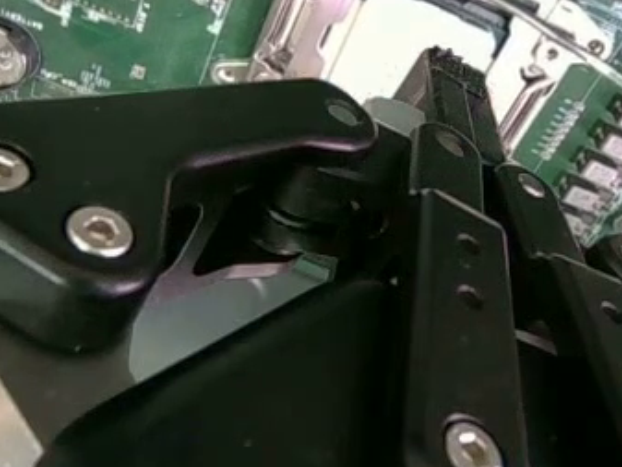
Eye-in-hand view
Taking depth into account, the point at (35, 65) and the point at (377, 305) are one hundred seventy-eight millimetres apart.
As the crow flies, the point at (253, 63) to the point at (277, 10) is nineteen millimetres.
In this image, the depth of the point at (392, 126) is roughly one hundred twenty-nine millimetres.
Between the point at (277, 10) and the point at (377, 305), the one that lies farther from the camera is the point at (277, 10).
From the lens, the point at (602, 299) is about ninety-five millimetres away.
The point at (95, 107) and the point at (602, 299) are seventy millimetres apart.
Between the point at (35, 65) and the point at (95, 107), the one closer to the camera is the point at (95, 107).
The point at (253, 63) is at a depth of two hundred thirteen millimetres.
